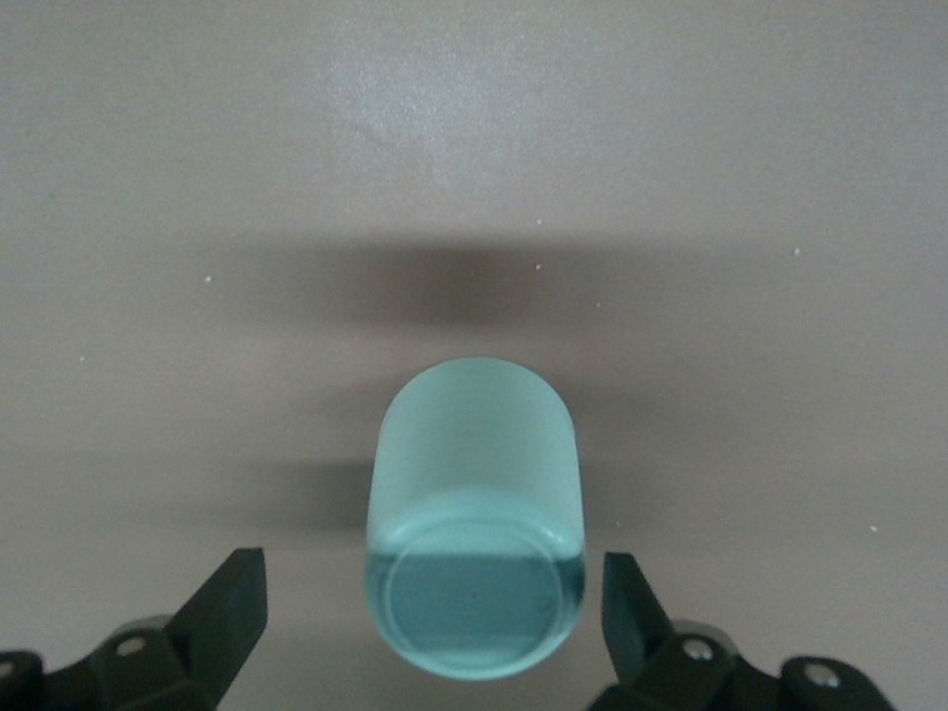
**Question:** How far left or right of the fingertips is the cup @ (474, 513)? (in inches)
**Answer:** Right 0.4 inches

